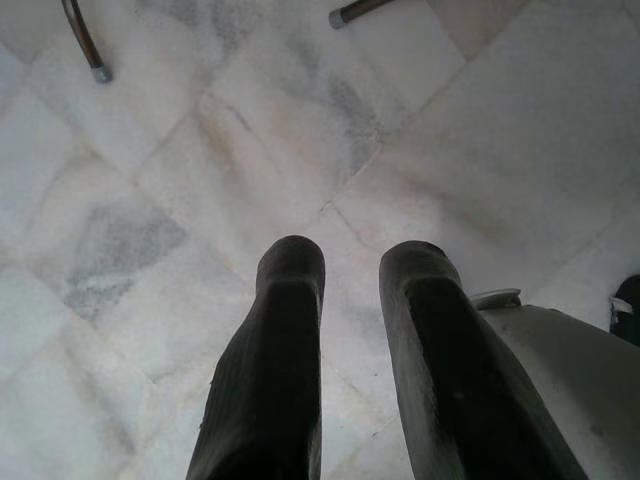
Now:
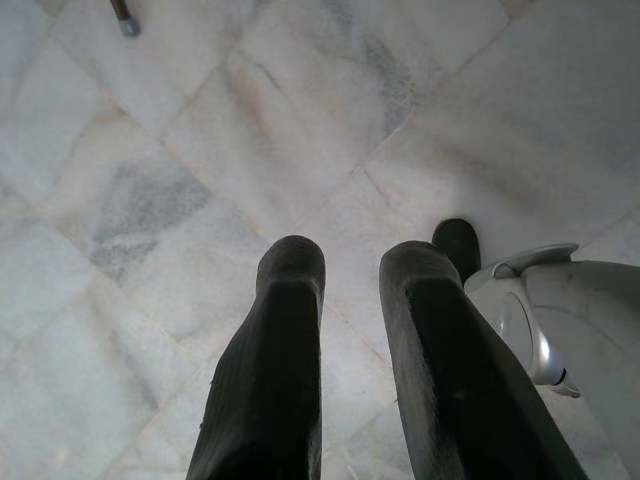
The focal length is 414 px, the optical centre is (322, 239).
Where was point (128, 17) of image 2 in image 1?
[101, 65]
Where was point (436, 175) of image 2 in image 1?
[404, 209]
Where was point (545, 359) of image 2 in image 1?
hidden
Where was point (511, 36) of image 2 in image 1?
[469, 76]
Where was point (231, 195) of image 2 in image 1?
[205, 234]
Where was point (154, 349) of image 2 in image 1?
[130, 391]
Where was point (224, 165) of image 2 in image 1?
[197, 205]
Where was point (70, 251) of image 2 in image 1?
[44, 294]
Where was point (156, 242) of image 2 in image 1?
[131, 282]
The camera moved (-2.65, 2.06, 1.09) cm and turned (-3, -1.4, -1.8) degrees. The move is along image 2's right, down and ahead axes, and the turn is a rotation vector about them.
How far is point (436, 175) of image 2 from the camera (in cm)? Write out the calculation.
In image 1: (404, 209)
Lens distortion: small
With the camera's turn undone = (404, 209) rotated by (3, 1.4, 1.8) degrees = (416, 190)
Disparity in x = 416 - 436 = -20 px
Pixels from centre = 416 - 322 = 94 px
Depth = (focal length · move right - pixels from centre · move ahead) / disparity = (414 · (-2.65) - 94 · 1.09) / (-20) = (-1097.1 - 102.46) / (-20) = -1199.56 / (-20) = 60.0 cm
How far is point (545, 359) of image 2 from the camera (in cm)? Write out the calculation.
In image 1: hidden, so can't triangulate
Depth by eye ≈ 24.8 cm
